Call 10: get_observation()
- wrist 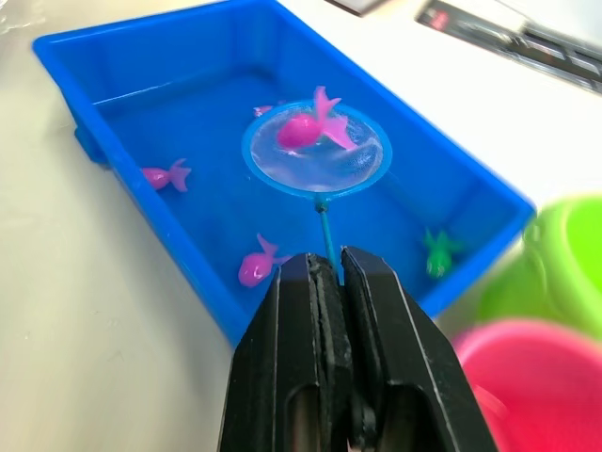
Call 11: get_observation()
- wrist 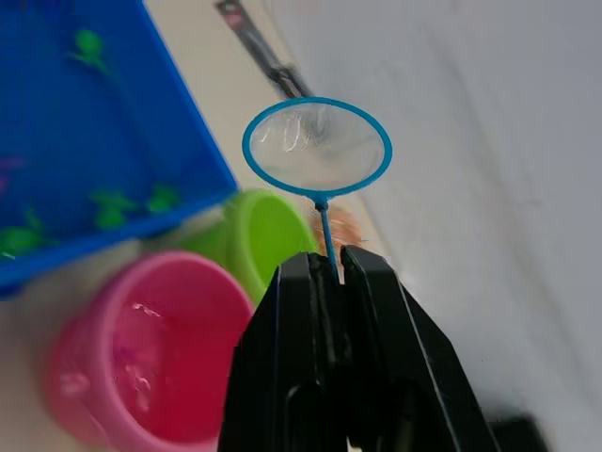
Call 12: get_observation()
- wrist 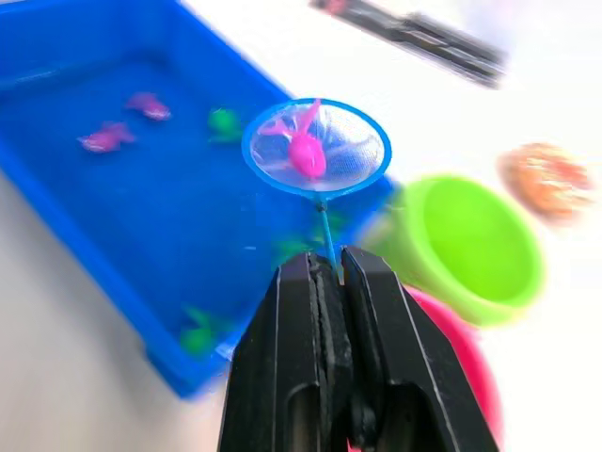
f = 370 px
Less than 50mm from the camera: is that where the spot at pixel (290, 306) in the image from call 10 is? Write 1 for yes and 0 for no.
0
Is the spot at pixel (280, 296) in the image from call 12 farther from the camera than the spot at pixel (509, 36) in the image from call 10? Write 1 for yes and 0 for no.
0
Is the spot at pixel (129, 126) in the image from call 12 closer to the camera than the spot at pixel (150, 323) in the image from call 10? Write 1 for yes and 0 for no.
0
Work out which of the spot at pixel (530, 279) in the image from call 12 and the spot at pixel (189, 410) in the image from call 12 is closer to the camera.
spot at pixel (189, 410) in the image from call 12
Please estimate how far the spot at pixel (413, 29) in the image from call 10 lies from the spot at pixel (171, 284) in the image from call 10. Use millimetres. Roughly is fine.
486
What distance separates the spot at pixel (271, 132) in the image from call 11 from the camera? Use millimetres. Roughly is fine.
193
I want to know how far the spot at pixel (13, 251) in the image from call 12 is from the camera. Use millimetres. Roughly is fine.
236
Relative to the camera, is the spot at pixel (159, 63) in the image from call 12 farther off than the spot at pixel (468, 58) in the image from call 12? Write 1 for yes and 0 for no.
0
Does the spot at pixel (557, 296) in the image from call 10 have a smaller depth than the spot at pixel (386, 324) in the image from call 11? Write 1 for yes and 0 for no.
0
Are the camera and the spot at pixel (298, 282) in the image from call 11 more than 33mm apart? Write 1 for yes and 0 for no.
1
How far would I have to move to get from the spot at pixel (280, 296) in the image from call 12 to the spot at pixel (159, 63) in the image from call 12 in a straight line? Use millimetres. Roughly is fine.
336
